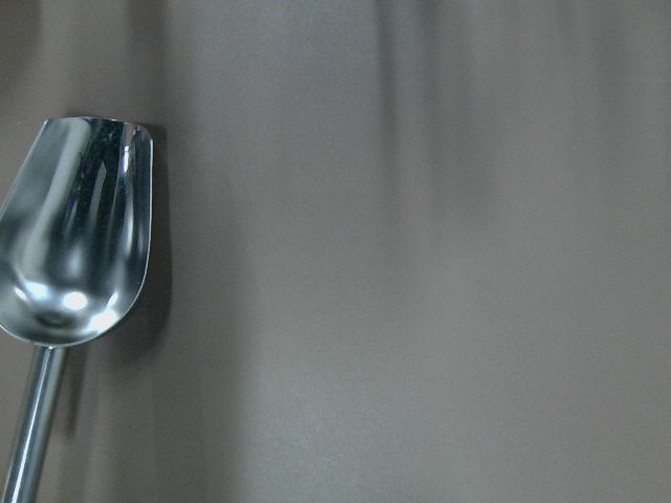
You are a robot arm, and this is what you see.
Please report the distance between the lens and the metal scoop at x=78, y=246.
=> 290 millimetres.
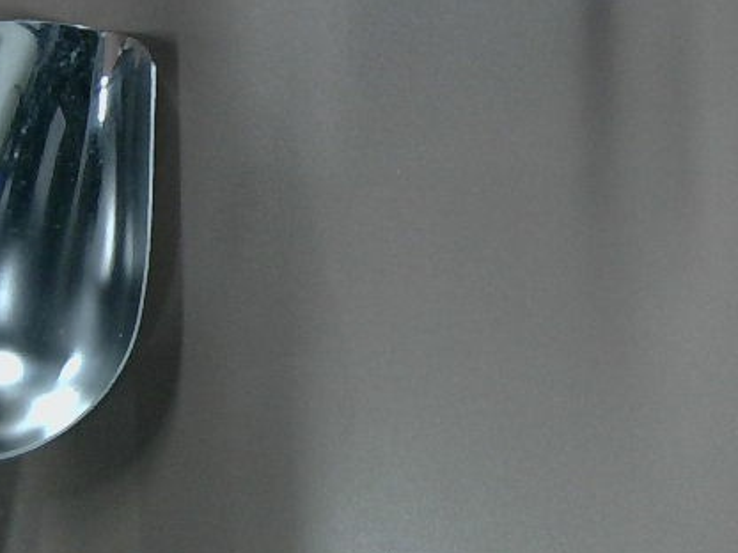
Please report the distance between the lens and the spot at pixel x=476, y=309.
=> 287 millimetres.
